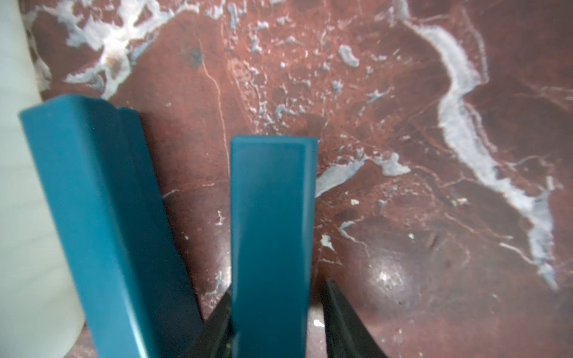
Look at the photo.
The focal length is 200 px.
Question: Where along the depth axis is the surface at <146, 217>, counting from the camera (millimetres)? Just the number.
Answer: 88

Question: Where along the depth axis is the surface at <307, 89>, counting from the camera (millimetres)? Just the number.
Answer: 87

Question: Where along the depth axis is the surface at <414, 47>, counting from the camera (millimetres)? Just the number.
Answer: 80

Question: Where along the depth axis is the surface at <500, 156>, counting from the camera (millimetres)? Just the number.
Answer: 80

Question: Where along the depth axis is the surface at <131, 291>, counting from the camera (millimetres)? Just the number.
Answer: 76

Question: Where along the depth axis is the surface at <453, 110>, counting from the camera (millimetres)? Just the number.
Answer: 80

